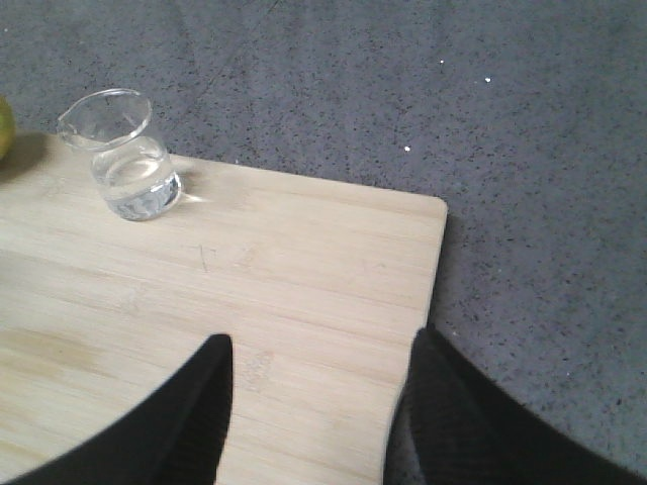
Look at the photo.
Only counting the approach direction, the lemon is forward of the fingertip plane by 22 cm.
In gripper coordinates, the vertical delta from the gripper's pointing axis to the lemon is 2 cm up.
The side of the gripper that the lemon is on is the left.
